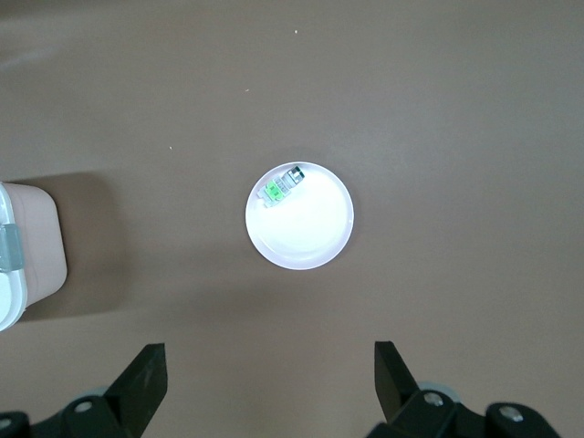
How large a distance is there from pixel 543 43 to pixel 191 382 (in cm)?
85.5

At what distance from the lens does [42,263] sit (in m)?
0.561

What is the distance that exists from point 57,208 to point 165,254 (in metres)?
0.214

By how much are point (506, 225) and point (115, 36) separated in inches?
29.88

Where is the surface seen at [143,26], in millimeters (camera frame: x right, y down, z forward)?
(-262, -337, 608)

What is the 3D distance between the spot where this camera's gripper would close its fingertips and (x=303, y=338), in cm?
49.8

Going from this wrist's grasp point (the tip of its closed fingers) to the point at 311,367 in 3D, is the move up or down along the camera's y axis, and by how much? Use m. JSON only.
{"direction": "down", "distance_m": 0.207}

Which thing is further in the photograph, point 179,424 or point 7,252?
point 179,424

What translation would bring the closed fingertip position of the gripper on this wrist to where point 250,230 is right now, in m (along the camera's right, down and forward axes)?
(-0.065, -0.043, 0.447)

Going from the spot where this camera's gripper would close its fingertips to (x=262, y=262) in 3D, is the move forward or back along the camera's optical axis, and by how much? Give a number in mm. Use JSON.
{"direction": "forward", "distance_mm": 466}

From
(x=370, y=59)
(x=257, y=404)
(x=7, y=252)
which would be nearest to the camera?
(x=7, y=252)

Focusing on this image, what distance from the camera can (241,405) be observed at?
2.131ft

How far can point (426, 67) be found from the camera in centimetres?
59.6

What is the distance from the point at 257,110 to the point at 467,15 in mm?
387

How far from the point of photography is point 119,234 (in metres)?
0.635

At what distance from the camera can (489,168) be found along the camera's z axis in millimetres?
604

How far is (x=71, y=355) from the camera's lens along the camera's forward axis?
654 millimetres

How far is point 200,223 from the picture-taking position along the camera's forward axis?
2.063 feet

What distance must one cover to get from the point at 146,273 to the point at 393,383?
23.71 inches

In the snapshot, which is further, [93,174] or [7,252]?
[93,174]

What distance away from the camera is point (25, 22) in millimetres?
616

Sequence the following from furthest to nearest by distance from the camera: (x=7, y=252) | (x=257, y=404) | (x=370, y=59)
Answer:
1. (x=257, y=404)
2. (x=370, y=59)
3. (x=7, y=252)

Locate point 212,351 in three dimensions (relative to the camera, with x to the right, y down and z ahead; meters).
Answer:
(-0.150, 0.240, 0.644)

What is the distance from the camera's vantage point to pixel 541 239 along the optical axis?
0.609 metres

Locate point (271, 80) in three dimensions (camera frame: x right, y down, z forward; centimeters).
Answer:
(-3.9, -24.1, 60.7)

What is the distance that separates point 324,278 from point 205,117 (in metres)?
0.352

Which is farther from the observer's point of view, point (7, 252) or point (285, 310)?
point (285, 310)
